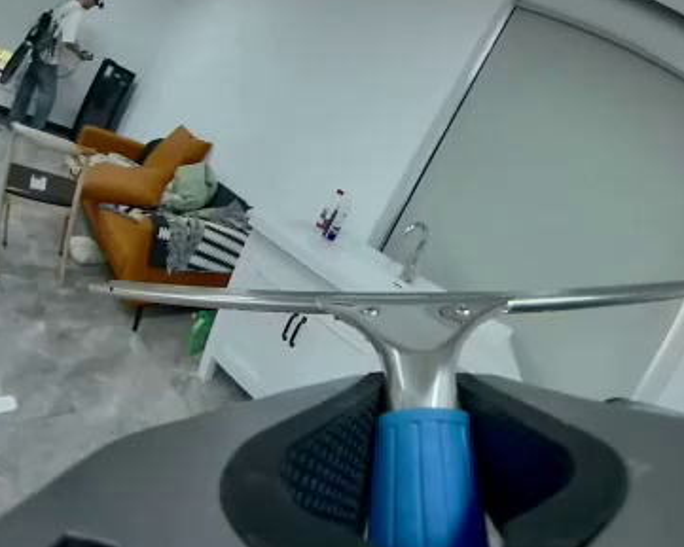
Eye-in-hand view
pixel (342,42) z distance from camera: 146.3 centimetres
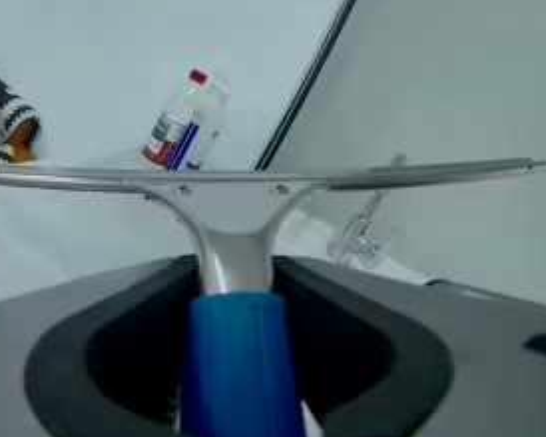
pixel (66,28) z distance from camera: 62.6 centimetres
